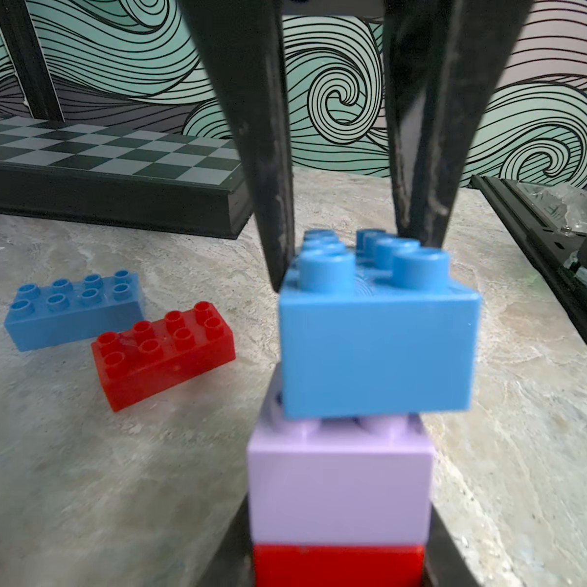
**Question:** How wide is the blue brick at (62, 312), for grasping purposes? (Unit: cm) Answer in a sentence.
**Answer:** Measured across, the blue brick at (62, 312) comes to 3.4 centimetres.

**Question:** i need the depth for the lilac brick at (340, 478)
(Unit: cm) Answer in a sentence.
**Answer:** Measured from the camera, the lilac brick at (340, 478) is 6.4 centimetres away.

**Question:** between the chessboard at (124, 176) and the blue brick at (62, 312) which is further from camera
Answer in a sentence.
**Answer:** Of the chessboard at (124, 176) and the blue brick at (62, 312), the one farther from the camera is the chessboard.

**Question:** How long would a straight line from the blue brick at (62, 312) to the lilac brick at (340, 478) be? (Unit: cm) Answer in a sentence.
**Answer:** A string stretched from the blue brick at (62, 312) to the lilac brick at (340, 478) would measure 19.4 centimetres.

